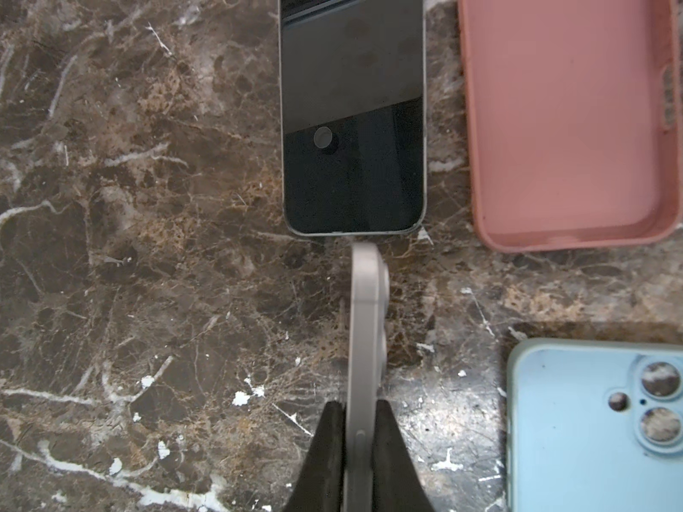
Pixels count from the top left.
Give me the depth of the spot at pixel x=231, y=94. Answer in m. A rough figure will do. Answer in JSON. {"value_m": 0.16}
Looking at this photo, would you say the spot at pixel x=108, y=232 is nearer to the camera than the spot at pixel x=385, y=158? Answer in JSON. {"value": false}
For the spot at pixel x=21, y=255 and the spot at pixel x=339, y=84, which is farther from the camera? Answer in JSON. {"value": "spot at pixel x=21, y=255"}
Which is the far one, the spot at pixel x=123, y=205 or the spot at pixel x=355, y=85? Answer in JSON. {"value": "spot at pixel x=123, y=205"}
